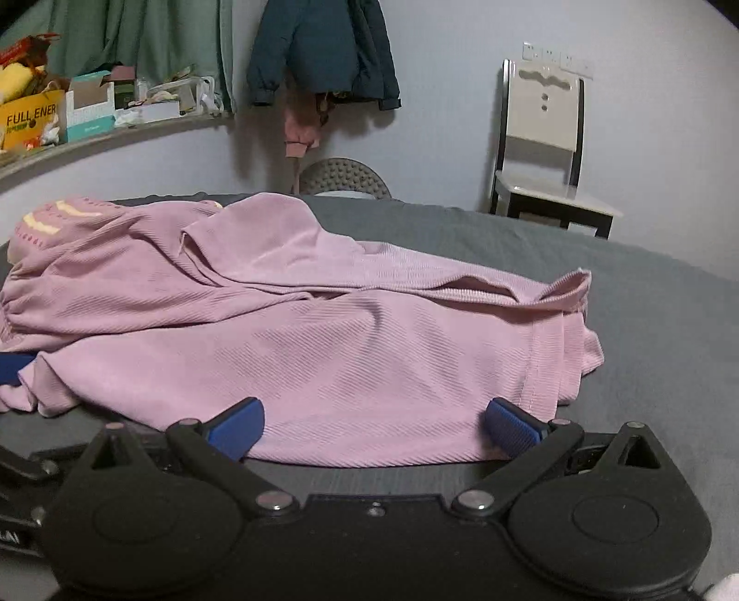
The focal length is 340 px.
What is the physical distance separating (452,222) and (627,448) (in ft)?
1.130

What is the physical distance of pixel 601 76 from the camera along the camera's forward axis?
0.977 m

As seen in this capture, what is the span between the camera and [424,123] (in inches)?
52.16

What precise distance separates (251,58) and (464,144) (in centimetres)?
94.5

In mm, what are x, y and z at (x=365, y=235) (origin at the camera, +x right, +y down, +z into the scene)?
(-11, -84, 337)

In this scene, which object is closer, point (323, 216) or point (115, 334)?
point (115, 334)

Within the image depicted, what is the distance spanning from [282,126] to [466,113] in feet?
2.697

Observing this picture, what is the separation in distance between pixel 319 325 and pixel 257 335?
32mm

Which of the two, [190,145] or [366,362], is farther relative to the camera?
[190,145]

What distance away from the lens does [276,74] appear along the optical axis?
84.8 centimetres

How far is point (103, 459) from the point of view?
61 mm

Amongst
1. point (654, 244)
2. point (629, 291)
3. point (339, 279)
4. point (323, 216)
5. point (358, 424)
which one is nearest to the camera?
point (358, 424)

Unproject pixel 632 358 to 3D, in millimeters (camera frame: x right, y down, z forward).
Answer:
(184, 28, 197)

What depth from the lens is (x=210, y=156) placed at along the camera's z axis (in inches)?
41.96

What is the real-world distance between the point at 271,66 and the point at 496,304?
3.511 feet

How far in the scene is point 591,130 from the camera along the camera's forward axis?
3.667 feet

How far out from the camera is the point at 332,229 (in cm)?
35.0

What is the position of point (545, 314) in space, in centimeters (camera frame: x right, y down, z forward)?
(10.4, -0.3, 19.5)

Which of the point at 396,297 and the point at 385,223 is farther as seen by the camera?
the point at 385,223

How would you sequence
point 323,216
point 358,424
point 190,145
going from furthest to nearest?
point 190,145
point 323,216
point 358,424

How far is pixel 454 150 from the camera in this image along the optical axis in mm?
1364

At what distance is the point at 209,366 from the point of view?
15.3cm

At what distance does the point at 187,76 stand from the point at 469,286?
1.260m
